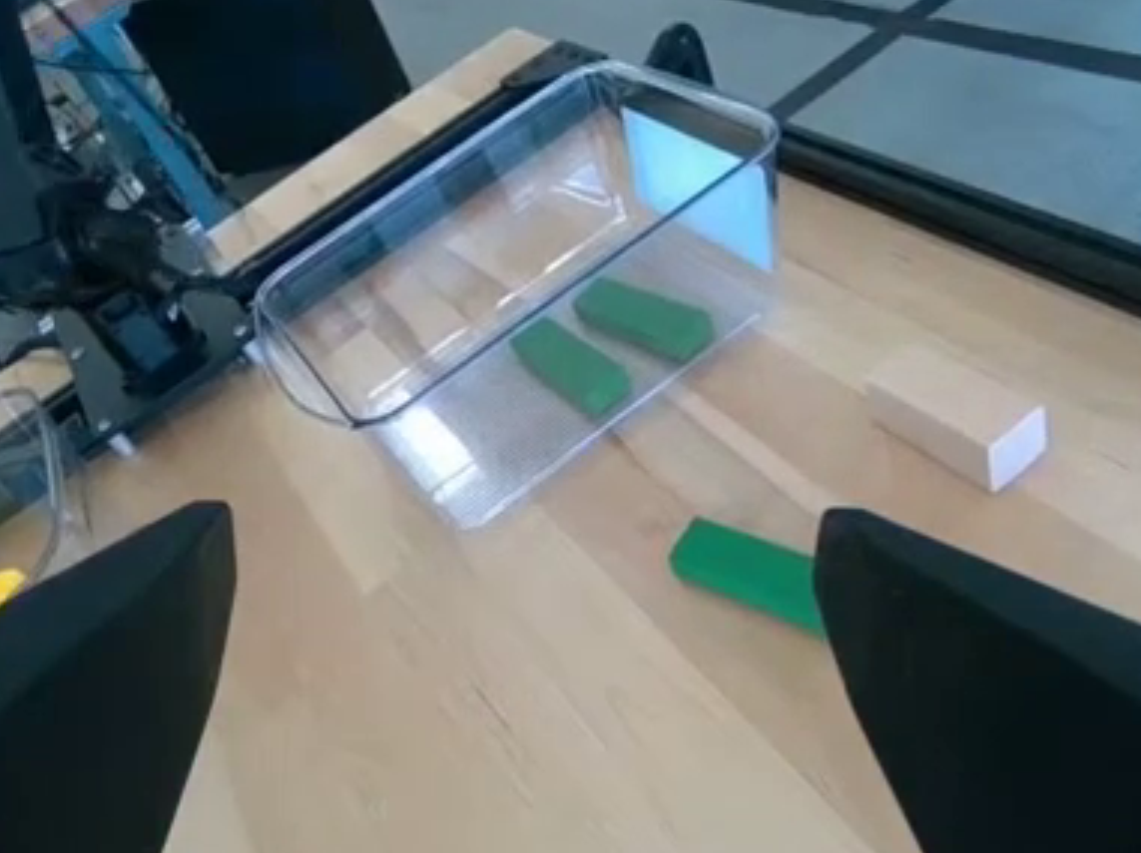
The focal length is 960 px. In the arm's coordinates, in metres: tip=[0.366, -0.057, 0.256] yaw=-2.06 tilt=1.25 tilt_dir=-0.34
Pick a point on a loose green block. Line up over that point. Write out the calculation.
Loose green block: pixel (744, 570)
Where the gripper would land: below the picture
Offset right in the picture ~ 0.013 m
Offset up in the picture ~ 0.175 m
Picture right, in the arm's axes = (cos(yaw), sin(yaw)) = (cos(-2.06), sin(-2.06)) = (-0.470, -0.883)
Picture up, in the arm's axes = (-sin(yaw), cos(yaw)) = (0.883, -0.470)
Move = offset right * picture right + offset up * picture up = 0.013 * (-0.470, -0.883) + 0.175 * (0.883, -0.470) = (0.148, -0.094) m
New position = tip + move = (0.366, -0.057) + (0.148, -0.094) = (0.514, -0.151) m
Length of the move = sqrt(0.148**2 + (-0.094)**2) = 0.175 m
Lined up before the move (within 0.02 m)? 0.175 >= 0.02, so no
